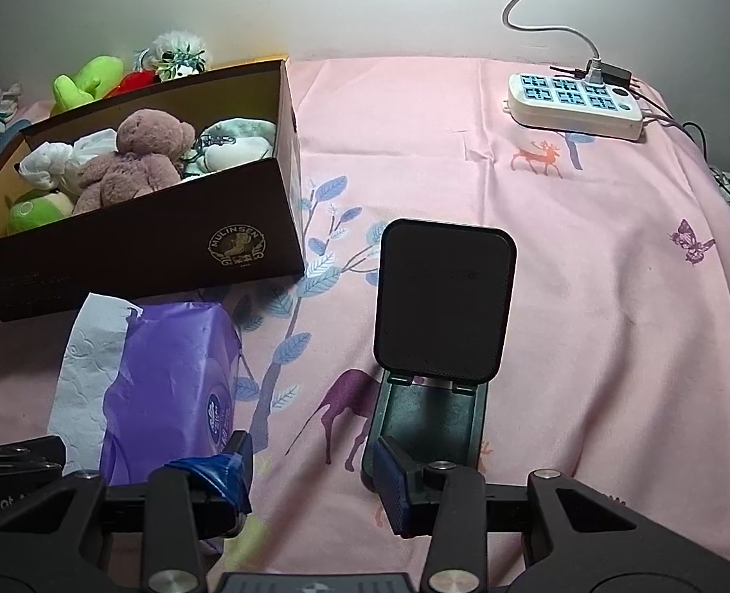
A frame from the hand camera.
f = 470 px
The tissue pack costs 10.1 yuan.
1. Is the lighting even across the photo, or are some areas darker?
Uneven, with darker areas on the left
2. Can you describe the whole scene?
A pink cloth printed with plants and animals covers a surface against a pale wall. On it are a dark box of soft toys, a purple pack of tissues, a black folding stand and a white power strip with cables. Black gripper parts reach in along the bottom edge.
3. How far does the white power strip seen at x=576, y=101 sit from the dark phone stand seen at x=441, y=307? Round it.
Around 42 cm
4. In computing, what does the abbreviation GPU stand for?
Graphics processing unit
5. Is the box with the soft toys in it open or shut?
Open
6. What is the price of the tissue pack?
The tissue pack costs 10.1 yuan.
